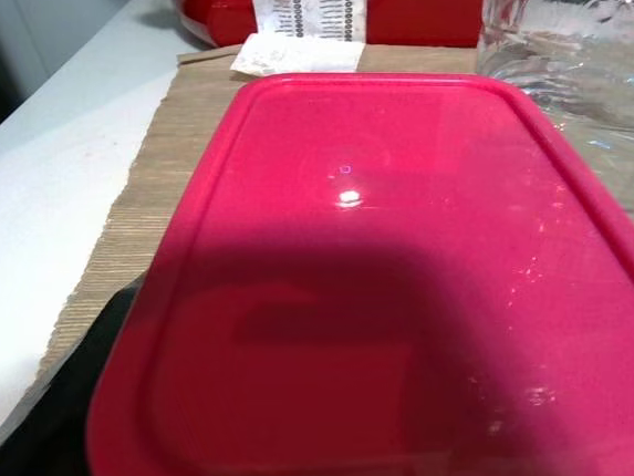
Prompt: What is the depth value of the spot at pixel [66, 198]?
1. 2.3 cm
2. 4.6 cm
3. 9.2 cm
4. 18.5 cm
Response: 4

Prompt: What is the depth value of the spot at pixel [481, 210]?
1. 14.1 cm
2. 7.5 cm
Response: 2

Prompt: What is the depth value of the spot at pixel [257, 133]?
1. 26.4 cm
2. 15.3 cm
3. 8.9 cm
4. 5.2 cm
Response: 3

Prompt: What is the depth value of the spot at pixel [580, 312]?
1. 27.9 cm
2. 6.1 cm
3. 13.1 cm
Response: 2

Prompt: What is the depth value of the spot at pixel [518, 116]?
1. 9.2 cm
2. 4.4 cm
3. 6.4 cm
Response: 1

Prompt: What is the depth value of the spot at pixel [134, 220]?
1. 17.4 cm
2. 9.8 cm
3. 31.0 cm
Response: 1

